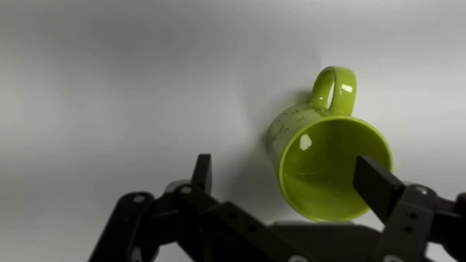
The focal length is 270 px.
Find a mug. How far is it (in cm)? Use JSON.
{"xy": [324, 165], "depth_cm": 29.0}
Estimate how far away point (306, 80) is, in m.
0.28
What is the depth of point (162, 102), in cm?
28.8
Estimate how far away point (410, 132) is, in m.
0.29
